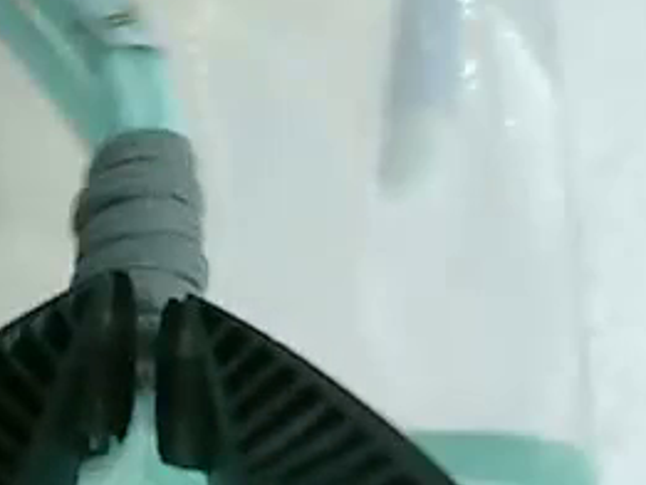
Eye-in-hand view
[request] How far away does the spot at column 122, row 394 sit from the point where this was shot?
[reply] Roughly 12.4 centimeters.
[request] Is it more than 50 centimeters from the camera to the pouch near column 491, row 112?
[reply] No.
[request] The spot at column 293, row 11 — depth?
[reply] Roughly 26.8 centimeters.
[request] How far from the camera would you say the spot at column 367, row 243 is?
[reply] Roughly 28.7 centimeters.
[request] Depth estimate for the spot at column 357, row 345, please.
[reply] Roughly 29.0 centimeters.
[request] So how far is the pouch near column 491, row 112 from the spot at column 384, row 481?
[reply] Roughly 20.0 centimeters.
